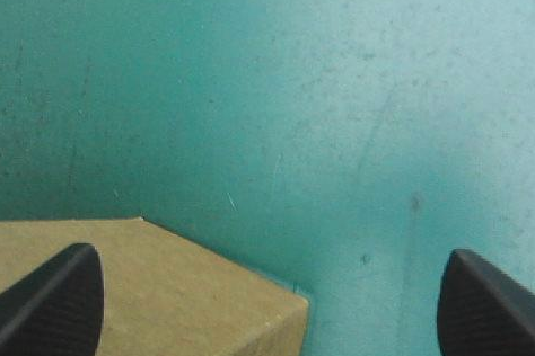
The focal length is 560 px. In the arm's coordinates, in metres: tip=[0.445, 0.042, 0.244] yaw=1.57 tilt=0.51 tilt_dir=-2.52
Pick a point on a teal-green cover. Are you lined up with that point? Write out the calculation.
Teal-green cover: at (342, 89)
Where the gripper would land: (366, 220)
Error right in the image ≈ -0.012 m
Error up in the image ≈ 0.066 m
Image right, in the arm's axes = (cos(yaw), sin(yaw)) = (cos(1.57), sin(1.57)) = (0.001, 1.000)
Image up, in the arm's axes = (-sin(yaw), cos(yaw)) = (-1.000, 0.001)
Move = error right × image right + error up × image up = -0.012 × (0.001, 1.000) + 0.066 × (-1.000, 0.001) = (-0.066, -0.012) m
Goal = tip + move = (0.445, 0.042) + (-0.066, -0.012) = (0.379, 0.030) m
Distance to move = √((-0.066)² + (-0.012)²) = 0.067 m
Lined up (within 0.02 m)? 0.067 ≥ 0.02, so no
